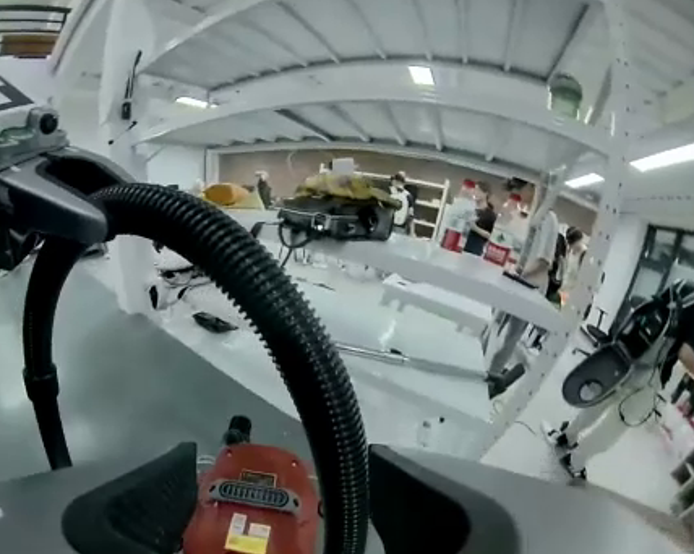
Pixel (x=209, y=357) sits 121.6 centimetres from the camera.
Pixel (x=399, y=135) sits 97.7 centimetres from the camera.
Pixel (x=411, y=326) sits 112.1 centimetres from the camera.
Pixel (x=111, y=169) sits 14.3 centimetres from the camera.
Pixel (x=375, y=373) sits 74.7 centimetres from the camera.
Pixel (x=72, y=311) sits 111.2 centimetres from the camera.
